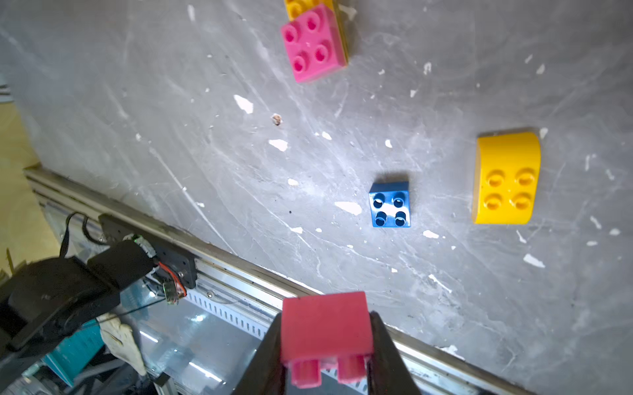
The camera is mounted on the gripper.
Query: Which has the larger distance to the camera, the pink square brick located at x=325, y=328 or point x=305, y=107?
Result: point x=305, y=107
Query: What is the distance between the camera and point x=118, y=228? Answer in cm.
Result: 35.0
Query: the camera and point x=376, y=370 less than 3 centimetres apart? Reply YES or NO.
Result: NO
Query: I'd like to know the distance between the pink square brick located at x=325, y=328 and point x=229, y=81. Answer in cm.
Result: 21.8
